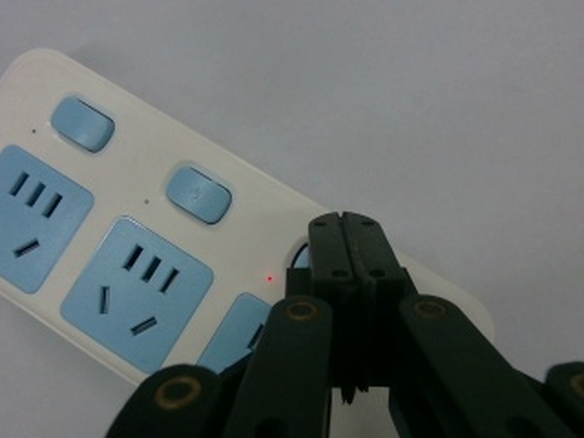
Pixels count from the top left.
Point to a white table. (515,117)
How far do you reckon the point at (473,128) is from the point at (444,349) in millimetres? Number only. 105
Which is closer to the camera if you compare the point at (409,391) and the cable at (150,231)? no cable in view
Give a pixel on the white power strip, and its distance along the optical axis in millimetres. (150,265), 114 mm
The point at (473,42) is how far from the camera in millimetres? Number only. 143
